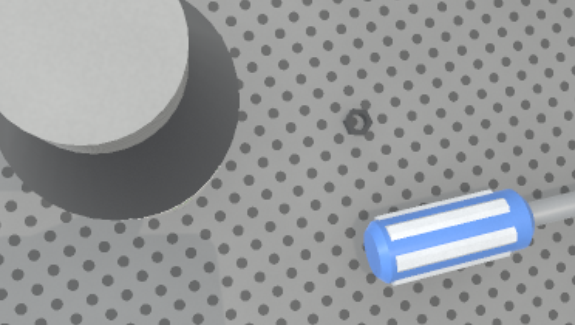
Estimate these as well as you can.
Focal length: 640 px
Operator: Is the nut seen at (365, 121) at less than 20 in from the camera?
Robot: Yep.
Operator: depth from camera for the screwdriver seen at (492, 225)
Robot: 234 mm.
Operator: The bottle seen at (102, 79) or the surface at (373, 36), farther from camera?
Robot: The surface at (373, 36).
